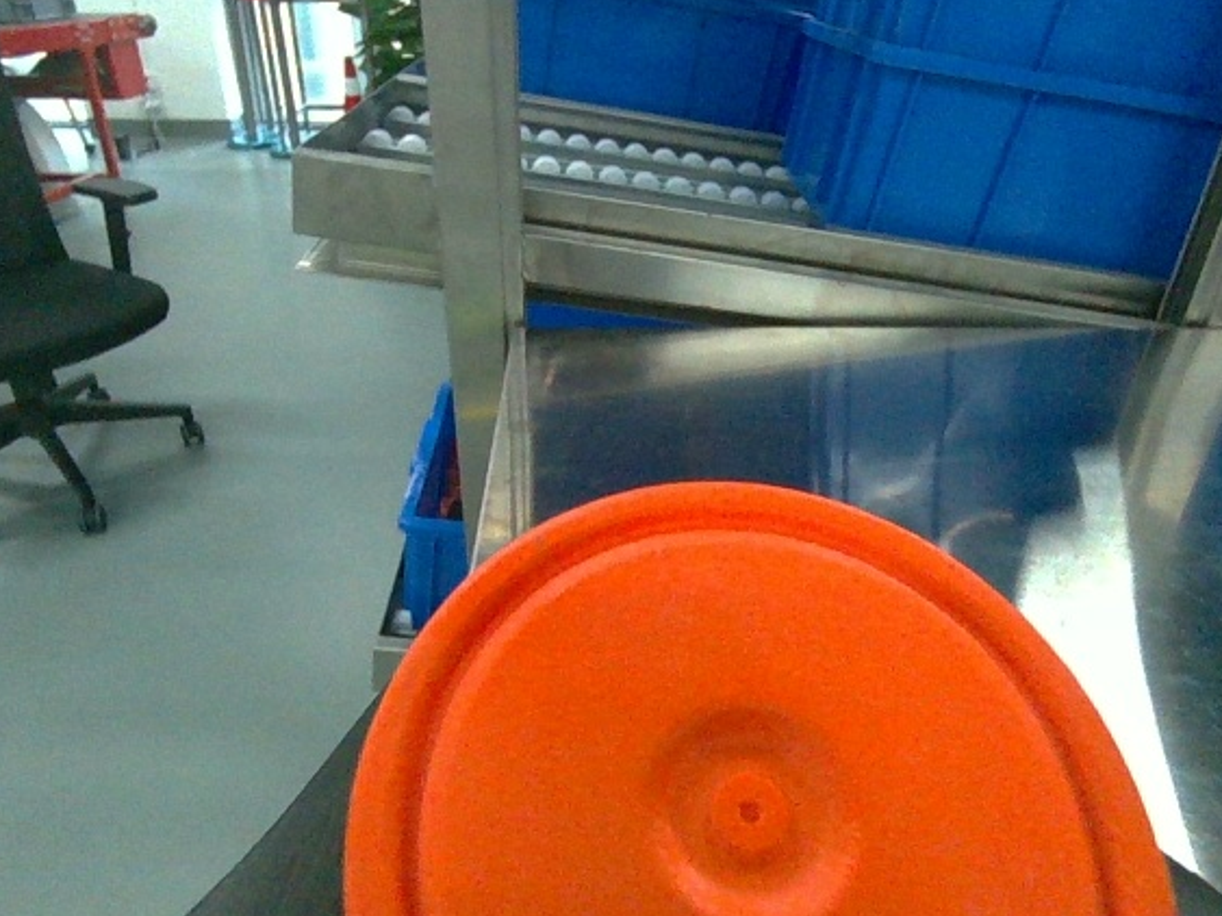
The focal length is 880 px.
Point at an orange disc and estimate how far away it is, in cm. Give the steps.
Location: (719, 719)
Opposite edges: (374, 721), (1099, 721)
Apparent span = 1099 − 374 = 725 px
True span ≈ 5.5 cm
Distance from the camera = focal length × true span ÷ apparent span = 880 × 5.5 ÷ 725 = 6.7 cm
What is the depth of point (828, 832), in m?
0.07
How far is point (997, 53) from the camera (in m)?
0.72
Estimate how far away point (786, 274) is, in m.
0.73
